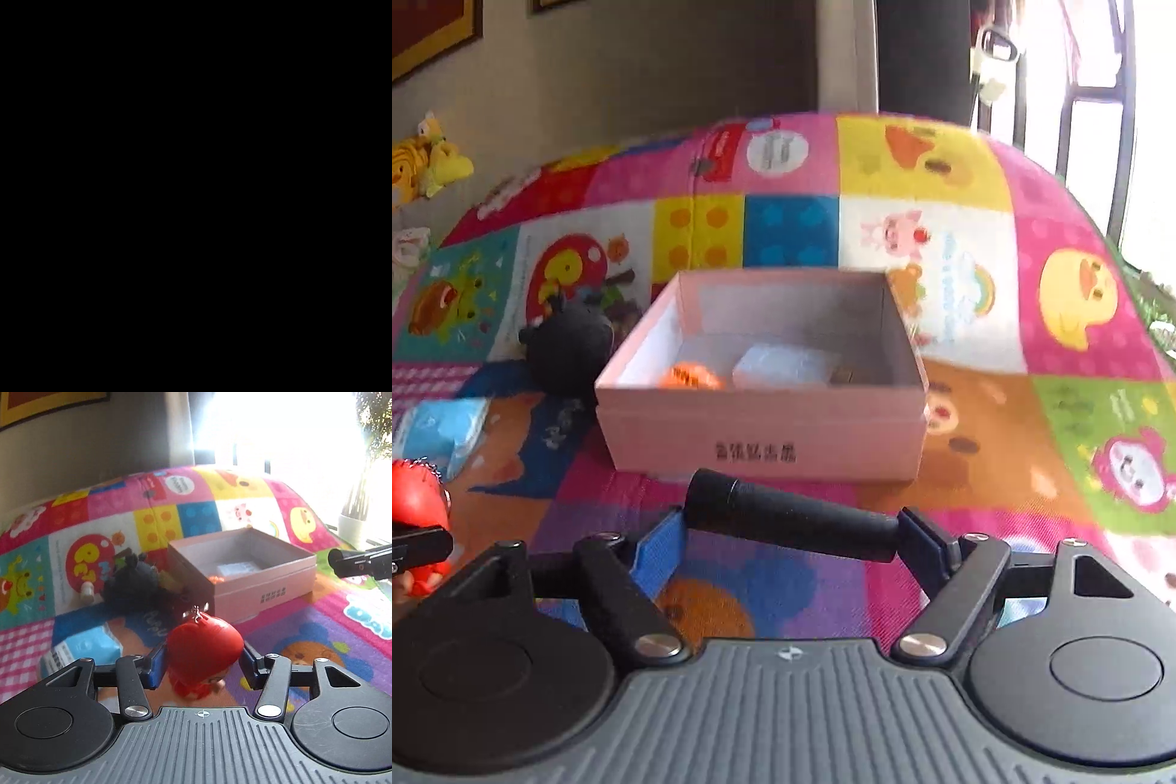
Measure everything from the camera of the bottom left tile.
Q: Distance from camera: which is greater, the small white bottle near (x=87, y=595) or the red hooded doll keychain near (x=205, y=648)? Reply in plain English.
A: The farther one is the small white bottle.
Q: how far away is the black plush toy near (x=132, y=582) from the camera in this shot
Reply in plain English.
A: I'd say 12.8 inches.
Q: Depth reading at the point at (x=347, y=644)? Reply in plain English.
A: That's 9.6 inches.
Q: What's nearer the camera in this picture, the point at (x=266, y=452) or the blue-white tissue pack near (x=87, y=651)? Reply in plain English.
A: Going with the blue-white tissue pack near (x=87, y=651).
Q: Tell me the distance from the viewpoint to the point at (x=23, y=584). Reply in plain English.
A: The point at (x=23, y=584) sits about 14.6 inches away.
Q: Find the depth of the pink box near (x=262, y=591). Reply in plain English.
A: 12.1 inches, roughly.
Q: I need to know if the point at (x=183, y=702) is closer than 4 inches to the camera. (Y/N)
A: N.
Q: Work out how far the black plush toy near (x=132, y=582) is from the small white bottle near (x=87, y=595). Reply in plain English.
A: My estimate is 4.5 inches.
